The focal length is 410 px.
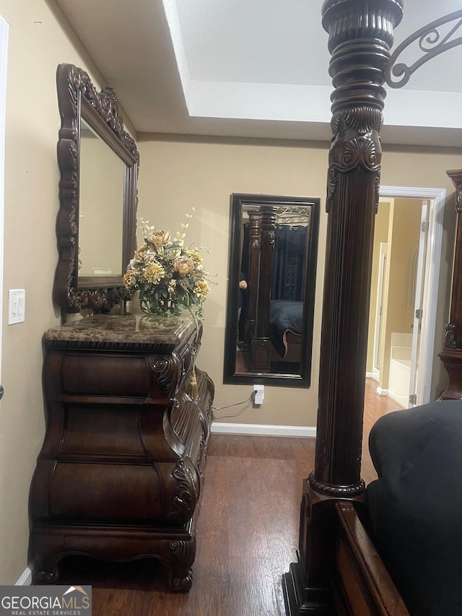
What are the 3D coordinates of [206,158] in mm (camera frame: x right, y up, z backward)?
(-193, 1191, -3260)

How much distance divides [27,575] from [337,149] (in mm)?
1975

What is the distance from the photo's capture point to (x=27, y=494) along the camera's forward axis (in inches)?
63.9

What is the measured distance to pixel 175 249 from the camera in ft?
7.35

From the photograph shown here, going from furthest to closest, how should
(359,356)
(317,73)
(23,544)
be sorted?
(317,73), (23,544), (359,356)

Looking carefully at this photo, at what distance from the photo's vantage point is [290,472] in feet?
9.08

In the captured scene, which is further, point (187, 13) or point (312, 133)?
point (312, 133)

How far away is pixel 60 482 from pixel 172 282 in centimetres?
105

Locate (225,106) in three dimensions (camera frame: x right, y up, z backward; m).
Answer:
(-0.04, 1.41, -2.86)

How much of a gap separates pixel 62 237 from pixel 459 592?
1759 mm

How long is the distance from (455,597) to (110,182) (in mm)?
2366

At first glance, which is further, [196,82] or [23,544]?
[196,82]

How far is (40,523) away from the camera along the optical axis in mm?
1671

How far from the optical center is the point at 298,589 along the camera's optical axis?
1450 mm

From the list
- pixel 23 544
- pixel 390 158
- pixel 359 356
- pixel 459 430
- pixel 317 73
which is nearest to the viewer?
pixel 459 430

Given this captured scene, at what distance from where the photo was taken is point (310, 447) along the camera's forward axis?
3.22 metres

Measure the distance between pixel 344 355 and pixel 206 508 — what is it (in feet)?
4.88

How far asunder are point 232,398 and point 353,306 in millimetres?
2285

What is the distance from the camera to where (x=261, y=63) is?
2613 millimetres

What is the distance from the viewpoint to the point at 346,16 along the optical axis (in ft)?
3.94

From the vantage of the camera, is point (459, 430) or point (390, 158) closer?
point (459, 430)

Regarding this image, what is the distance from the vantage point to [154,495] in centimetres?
166

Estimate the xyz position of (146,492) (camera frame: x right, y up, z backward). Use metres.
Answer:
(-0.34, -0.74, -1.65)
